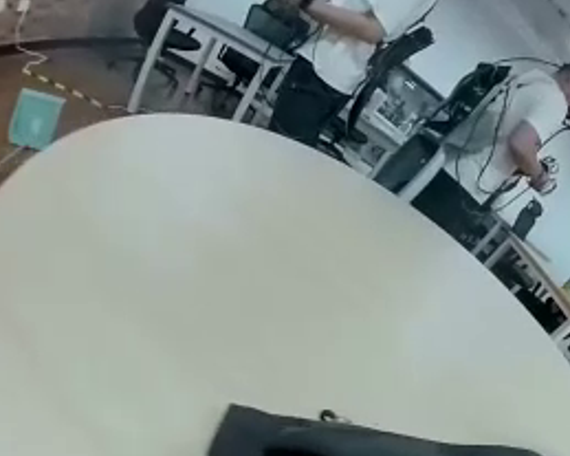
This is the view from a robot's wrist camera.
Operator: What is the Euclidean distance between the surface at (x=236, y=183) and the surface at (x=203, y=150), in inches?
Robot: 3.1
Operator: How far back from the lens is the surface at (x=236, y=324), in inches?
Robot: 10.5
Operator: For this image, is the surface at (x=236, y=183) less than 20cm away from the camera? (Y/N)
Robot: N.
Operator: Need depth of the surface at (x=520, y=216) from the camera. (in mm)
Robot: 3077
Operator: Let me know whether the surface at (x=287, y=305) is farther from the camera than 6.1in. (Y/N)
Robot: Y.
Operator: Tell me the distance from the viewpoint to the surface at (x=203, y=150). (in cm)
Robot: 50.9
